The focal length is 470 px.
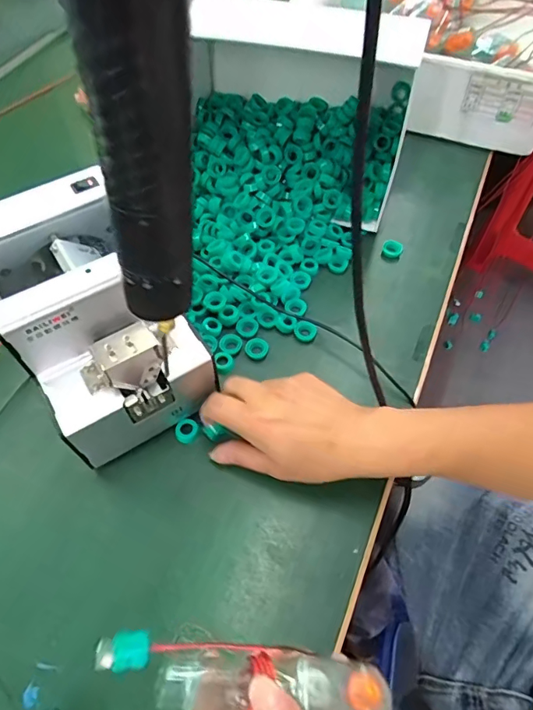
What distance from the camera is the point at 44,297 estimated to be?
0.323 meters

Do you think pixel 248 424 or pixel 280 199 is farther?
pixel 280 199

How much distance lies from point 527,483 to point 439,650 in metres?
0.230

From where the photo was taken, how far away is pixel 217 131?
0.567m

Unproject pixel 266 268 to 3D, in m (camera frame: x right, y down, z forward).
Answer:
(0.000, -0.092, 0.506)

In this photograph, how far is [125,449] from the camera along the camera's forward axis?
0.409 meters

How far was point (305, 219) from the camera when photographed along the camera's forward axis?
0.542 m

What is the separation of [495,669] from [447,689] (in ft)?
0.163

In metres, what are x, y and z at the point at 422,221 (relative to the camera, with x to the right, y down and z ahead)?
(0.186, -0.159, 0.562)

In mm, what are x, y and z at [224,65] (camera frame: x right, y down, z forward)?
(-51, -354, 577)

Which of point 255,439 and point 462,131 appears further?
point 462,131

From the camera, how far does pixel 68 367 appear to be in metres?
0.363

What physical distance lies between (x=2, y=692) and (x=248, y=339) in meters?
0.333

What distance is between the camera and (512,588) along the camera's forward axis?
0.469 meters

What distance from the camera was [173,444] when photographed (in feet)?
1.361

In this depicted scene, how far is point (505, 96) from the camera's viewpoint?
564 millimetres

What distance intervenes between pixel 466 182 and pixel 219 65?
34.0cm

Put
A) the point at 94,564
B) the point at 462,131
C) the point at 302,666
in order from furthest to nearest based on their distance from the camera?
the point at 462,131
the point at 94,564
the point at 302,666

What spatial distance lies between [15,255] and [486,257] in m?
1.194

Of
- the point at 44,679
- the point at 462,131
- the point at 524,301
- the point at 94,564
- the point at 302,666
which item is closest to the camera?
the point at 302,666

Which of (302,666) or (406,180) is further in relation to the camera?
(406,180)

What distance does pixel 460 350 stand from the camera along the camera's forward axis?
1276mm

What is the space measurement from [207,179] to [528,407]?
42.2cm
